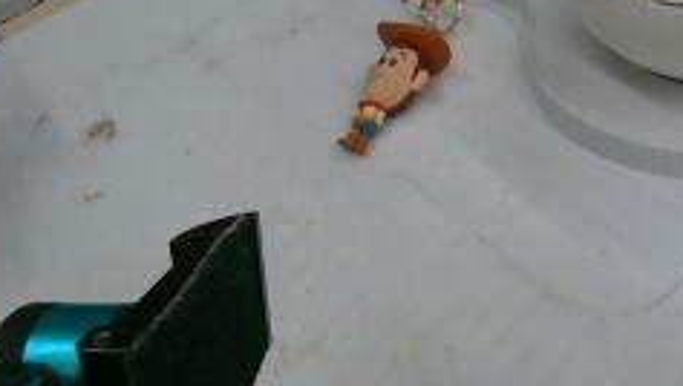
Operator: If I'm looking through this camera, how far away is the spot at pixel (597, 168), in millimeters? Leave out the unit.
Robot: 254
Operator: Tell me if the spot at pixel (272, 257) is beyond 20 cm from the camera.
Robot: Yes.
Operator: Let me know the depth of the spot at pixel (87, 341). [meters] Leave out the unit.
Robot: 0.072
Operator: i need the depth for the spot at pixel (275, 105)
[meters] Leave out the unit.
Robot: 0.350
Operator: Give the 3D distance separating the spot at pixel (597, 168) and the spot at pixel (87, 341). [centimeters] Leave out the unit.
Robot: 22.9
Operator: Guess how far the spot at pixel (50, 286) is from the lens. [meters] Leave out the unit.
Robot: 0.307
